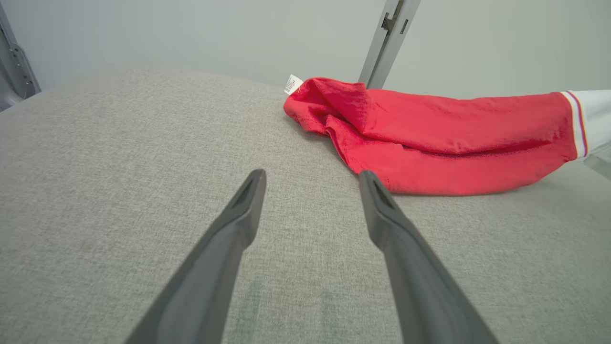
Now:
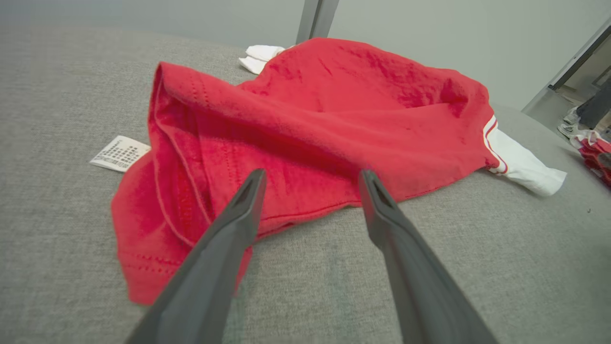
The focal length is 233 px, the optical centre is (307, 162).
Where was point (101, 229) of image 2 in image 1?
hidden
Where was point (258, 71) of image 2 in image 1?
hidden
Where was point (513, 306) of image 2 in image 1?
[551, 321]
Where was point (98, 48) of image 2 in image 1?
[227, 97]
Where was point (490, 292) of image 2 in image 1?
[530, 306]
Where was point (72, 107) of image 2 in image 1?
[221, 137]
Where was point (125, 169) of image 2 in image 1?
hidden
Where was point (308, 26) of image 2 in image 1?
[366, 80]
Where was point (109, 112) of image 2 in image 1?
[244, 141]
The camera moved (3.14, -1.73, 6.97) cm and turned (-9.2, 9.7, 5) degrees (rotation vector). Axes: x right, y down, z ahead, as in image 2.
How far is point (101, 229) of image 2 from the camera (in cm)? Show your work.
In image 1: hidden, so can't triangulate
Depth ≈ 11.3 cm
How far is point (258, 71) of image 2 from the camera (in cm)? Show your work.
In image 1: hidden, so can't triangulate
Depth ≈ 26.4 cm
